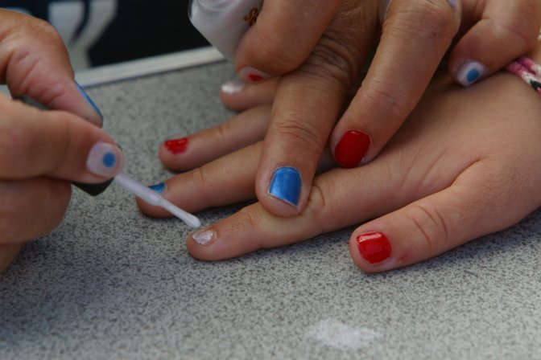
The nail polish brush located at [128, 186] appears at a camera distance of 26 centimeters.
The spot at [392, 274] lies at roughly 26 centimeters from the camera.
A straight line from the spot at [441, 16] to the spot at [103, 170] would be 12 centimeters long.
The spot at [441, 16] appears at a camera distance of 28 centimeters.
